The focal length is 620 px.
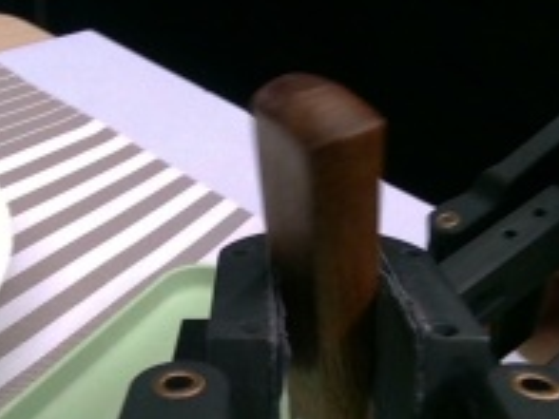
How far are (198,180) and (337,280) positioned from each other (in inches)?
13.61

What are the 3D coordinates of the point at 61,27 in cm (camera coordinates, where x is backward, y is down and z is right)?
(-134.8, -39.2, -47.2)

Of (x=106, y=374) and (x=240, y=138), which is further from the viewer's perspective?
(x=240, y=138)

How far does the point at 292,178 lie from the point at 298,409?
57 mm

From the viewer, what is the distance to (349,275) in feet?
0.274

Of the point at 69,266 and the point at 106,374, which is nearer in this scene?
the point at 106,374

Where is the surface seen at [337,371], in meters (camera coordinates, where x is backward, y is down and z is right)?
(-0.089, 0.024, 0.008)

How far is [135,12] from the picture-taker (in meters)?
1.206

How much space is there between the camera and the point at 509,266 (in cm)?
15.3

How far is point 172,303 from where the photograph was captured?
1.027 feet

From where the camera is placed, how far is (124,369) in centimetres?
27.1

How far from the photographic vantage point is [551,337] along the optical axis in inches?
7.44

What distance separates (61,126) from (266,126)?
37.1 cm

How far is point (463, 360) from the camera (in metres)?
0.075

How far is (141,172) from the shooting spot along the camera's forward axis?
1.331 ft

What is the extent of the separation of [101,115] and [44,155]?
7.5 cm

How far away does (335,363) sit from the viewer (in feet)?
0.289

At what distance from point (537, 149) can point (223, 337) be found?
0.126 m

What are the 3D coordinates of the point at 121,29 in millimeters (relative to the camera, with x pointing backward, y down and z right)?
(-1241, -354, -315)

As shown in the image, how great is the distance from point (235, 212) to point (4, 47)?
0.273 metres

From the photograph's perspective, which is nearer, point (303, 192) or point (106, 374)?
point (303, 192)

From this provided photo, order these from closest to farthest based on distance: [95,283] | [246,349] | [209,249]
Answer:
[246,349] → [95,283] → [209,249]

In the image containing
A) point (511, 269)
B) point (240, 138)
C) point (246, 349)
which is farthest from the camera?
point (240, 138)
